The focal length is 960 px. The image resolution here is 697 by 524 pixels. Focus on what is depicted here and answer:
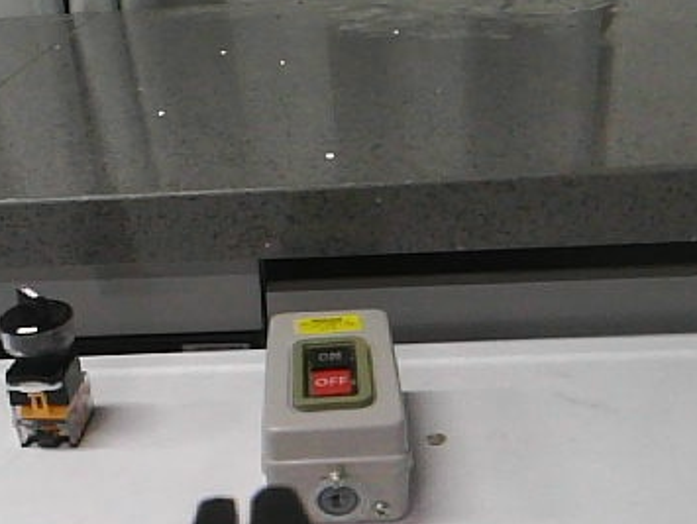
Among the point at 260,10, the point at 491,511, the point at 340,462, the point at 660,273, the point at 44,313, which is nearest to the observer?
the point at 340,462

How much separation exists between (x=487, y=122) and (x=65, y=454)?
30.9cm

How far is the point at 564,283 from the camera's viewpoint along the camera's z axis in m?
0.530

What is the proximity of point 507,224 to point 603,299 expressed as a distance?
77mm

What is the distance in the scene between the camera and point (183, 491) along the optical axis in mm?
418

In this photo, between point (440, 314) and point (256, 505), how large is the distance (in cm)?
43.4

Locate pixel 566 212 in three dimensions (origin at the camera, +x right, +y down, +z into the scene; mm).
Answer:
(106, -24, 495)

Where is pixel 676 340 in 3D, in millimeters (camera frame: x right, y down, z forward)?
(170, 42, 532)

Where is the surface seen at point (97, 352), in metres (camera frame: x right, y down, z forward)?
(-0.143, 0.051, 0.539)

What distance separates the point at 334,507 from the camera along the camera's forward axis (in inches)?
15.25

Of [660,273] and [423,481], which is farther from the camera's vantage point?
[660,273]

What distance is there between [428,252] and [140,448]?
0.584 feet

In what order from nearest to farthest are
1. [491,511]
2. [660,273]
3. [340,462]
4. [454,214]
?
[340,462] → [491,511] → [454,214] → [660,273]

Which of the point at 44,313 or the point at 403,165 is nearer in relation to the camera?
the point at 44,313

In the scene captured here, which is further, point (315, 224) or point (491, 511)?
point (315, 224)

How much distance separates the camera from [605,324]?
21.27 inches

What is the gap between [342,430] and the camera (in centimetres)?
37.4

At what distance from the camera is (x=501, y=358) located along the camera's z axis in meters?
0.519

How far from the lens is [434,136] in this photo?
0.565m

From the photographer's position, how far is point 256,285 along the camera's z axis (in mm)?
527

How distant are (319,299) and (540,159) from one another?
13.5 centimetres

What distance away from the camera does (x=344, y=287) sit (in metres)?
0.528

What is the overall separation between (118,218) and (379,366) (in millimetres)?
168
